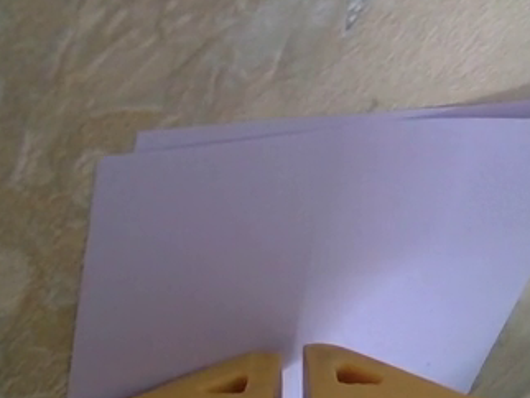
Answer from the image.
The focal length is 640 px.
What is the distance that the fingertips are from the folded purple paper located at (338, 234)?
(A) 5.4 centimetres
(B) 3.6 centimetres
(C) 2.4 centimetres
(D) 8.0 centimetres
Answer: (C)
